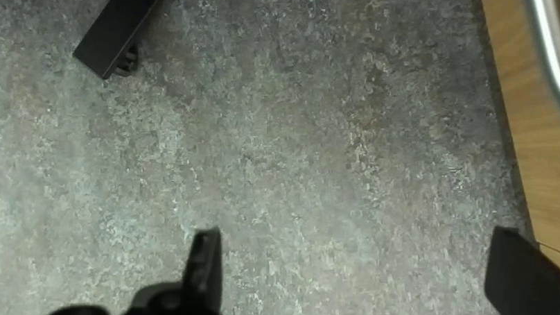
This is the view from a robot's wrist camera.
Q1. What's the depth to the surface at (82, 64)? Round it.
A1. roughly 91 centimeters

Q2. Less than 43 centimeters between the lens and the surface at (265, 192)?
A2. no

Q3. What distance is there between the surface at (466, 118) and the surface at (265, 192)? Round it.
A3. roughly 35 centimeters

